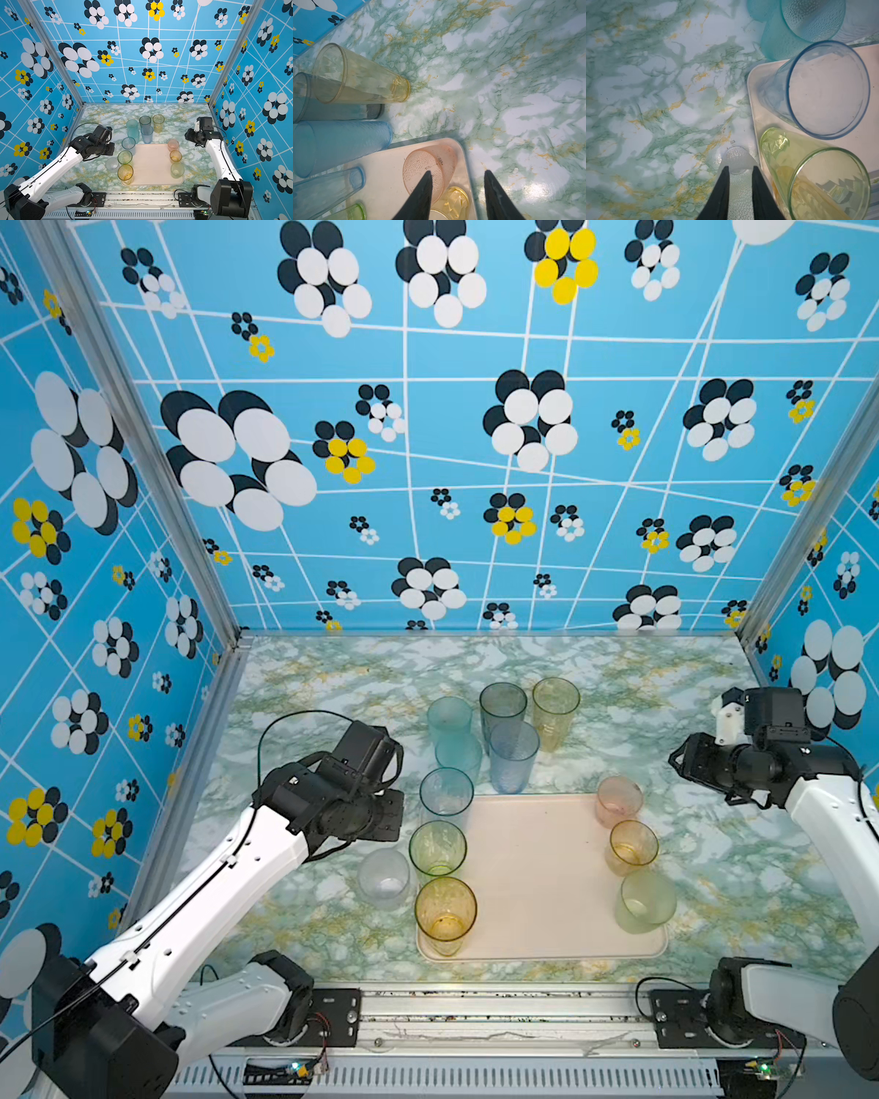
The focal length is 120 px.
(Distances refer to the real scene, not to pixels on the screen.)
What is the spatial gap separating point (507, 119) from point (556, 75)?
0.324ft

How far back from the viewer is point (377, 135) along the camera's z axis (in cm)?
30.6

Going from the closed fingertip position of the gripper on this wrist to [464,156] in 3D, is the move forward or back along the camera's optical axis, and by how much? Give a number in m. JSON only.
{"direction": "forward", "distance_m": 0.135}

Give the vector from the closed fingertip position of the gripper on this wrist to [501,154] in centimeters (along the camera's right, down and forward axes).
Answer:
(9.7, 2.7, 11.2)

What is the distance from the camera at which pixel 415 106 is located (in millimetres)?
304

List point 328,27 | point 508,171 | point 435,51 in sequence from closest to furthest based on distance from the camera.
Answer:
point 508,171
point 435,51
point 328,27

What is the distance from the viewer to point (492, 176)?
8.6 centimetres

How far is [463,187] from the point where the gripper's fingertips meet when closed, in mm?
173

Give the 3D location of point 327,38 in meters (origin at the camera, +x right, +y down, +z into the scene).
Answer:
(-0.399, -0.242, 0.506)

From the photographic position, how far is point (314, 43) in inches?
21.75

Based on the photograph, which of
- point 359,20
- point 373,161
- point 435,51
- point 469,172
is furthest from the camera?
point 359,20

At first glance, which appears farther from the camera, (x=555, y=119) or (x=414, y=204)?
(x=555, y=119)

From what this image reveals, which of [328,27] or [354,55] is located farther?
[328,27]

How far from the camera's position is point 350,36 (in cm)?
43.9

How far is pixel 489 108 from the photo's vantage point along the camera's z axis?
219 millimetres

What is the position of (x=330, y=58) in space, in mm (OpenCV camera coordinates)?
(-171, -77, 223)

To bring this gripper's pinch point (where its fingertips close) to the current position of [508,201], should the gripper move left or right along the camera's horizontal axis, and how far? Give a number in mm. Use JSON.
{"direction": "right", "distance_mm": 25}

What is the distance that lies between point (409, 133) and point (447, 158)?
0.14 meters

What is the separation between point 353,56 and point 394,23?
0.20m

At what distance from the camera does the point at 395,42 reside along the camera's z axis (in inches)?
13.43

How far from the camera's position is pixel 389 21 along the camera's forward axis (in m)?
0.35

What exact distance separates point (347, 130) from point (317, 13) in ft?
1.56

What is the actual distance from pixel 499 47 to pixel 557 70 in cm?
9.9

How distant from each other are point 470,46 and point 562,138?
218mm

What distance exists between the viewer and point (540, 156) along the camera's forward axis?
0.585ft

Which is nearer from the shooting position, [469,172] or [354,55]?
[354,55]

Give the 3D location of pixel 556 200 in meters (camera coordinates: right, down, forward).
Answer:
(0.178, 0.131, 0.167)
